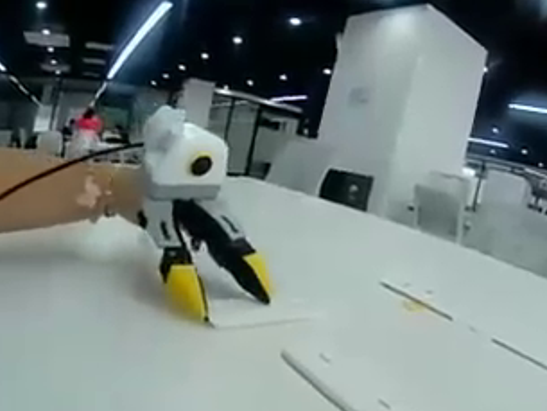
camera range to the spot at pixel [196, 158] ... 0.3 meters
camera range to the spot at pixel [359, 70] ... 3.0 meters
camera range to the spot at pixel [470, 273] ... 0.6 meters
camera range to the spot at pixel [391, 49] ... 2.8 meters
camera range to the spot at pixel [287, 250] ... 0.5 meters
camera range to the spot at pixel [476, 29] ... 3.1 meters
